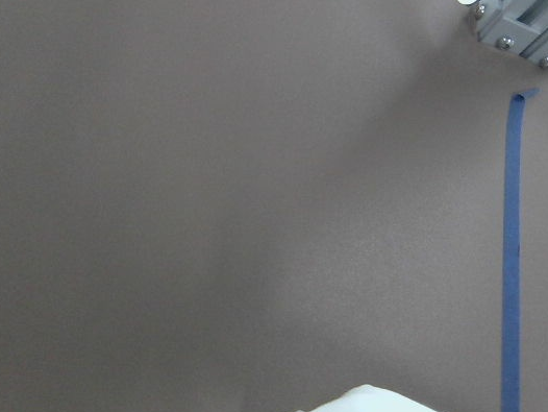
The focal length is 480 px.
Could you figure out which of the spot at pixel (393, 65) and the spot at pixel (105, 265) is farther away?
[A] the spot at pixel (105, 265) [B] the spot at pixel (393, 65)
[B] the spot at pixel (393, 65)
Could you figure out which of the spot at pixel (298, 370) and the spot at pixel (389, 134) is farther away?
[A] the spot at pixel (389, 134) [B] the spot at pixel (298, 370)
[A] the spot at pixel (389, 134)
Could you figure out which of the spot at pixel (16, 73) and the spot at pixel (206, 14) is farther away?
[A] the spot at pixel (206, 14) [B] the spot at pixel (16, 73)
[A] the spot at pixel (206, 14)
